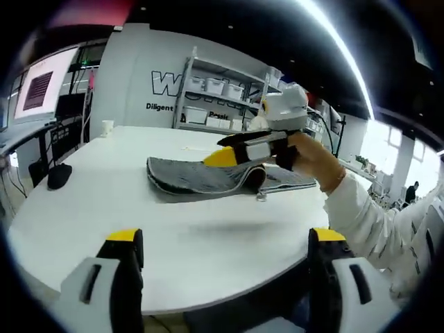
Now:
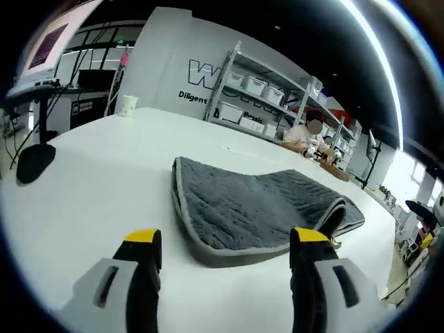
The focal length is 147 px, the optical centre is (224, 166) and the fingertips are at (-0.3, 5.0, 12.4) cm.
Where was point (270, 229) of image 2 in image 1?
[203, 185]
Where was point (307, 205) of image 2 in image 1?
[234, 172]
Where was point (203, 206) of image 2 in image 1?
[164, 180]
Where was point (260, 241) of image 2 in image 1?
[195, 190]
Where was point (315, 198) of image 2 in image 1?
[239, 167]
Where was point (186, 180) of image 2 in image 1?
[154, 169]
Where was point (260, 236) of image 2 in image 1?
[195, 188]
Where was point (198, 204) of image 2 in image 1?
[161, 180]
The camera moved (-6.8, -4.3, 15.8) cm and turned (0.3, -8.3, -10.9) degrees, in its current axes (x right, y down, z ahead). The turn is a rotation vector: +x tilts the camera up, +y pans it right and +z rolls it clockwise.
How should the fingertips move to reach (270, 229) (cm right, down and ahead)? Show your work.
In image 1: (203, 185)
Lens distortion: too large to triangulate
Depth by eye ≈ 16.7 cm
Right of the camera ≈ 5.8 cm
Down from the camera ≈ 7.9 cm
From the fingertips = (right, down, depth) - fingertips = (5.8, 7.9, 16.7) - (-0.3, 5.0, 12.4) = (6.1, 2.9, 4.3) cm
If I closed now, would that point be between the fingertips? no
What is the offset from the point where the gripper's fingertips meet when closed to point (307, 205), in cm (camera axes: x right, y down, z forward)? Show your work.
In image 1: (234, 172)
Lens distortion: too large to triangulate
Depth by eye ≈ 21.7 cm
Right of the camera ≈ 14.2 cm
Down from the camera ≈ 6.7 cm
From the fingertips = (right, down, depth) - fingertips = (14.2, 6.7, 21.7) - (-0.3, 5.0, 12.4) = (14.5, 1.7, 9.3) cm
If I closed now, would that point be between the fingertips? no
